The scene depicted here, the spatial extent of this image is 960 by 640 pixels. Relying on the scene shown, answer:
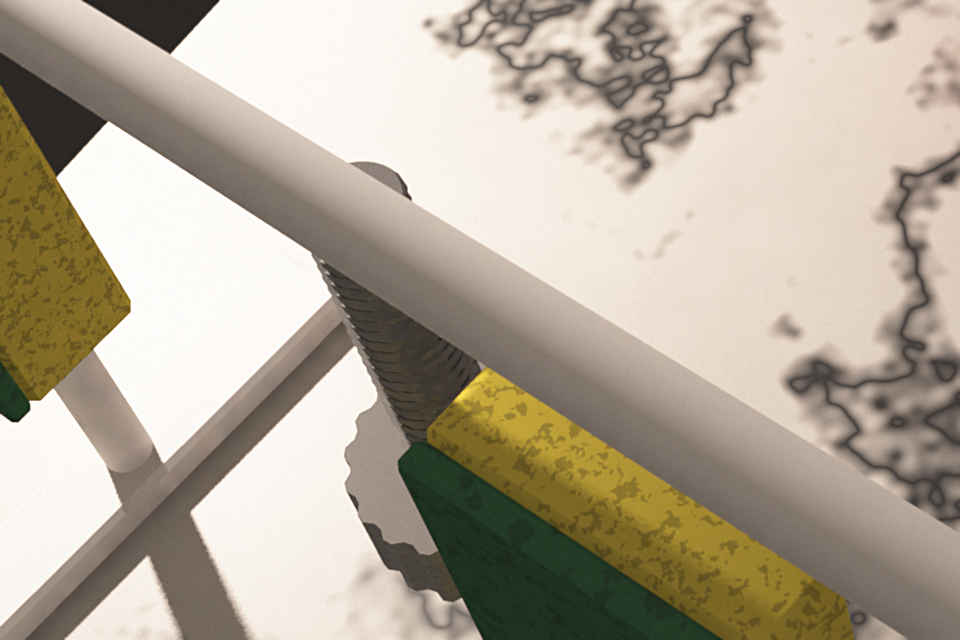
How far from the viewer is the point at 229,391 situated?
0.665 meters

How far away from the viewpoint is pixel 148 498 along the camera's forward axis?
0.654 meters

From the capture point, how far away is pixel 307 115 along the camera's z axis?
74.0 centimetres

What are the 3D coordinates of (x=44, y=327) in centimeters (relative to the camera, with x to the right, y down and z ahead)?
(-9.8, 0.2, 50.1)

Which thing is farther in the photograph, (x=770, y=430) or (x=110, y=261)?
(x=110, y=261)

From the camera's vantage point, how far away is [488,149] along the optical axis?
71.3 cm

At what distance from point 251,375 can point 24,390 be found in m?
0.163

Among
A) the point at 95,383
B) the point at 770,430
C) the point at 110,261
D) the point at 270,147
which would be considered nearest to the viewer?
the point at 770,430

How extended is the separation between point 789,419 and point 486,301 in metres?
0.309

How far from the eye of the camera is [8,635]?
0.636 metres

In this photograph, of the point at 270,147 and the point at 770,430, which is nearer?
the point at 770,430

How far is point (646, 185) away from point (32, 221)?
0.836 feet

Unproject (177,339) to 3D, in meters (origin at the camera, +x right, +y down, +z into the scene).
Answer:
(-0.095, 0.006, 0.697)

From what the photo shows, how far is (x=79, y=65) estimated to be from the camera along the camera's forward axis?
1.262 feet

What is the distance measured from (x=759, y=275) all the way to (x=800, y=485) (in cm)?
36.2

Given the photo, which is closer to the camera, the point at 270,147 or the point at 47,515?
the point at 270,147

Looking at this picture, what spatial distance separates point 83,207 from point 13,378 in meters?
0.243

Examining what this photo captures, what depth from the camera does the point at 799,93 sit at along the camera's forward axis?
2.285ft

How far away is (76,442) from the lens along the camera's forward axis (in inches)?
26.86

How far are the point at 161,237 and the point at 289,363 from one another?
78mm

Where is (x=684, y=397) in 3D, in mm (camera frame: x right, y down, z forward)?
(29, 11, 314)

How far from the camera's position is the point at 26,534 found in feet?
2.137

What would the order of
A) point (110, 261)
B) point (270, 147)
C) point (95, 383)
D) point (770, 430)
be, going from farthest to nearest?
point (110, 261), point (95, 383), point (270, 147), point (770, 430)
